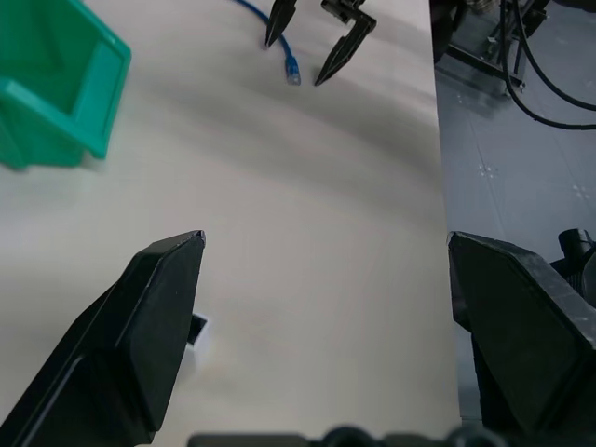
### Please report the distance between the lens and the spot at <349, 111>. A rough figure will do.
0.36 metres

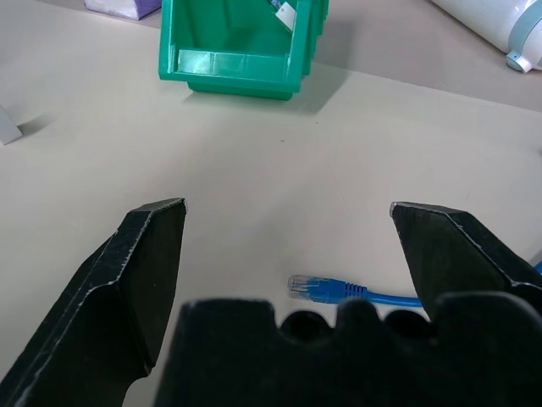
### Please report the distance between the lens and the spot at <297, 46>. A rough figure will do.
0.25 metres

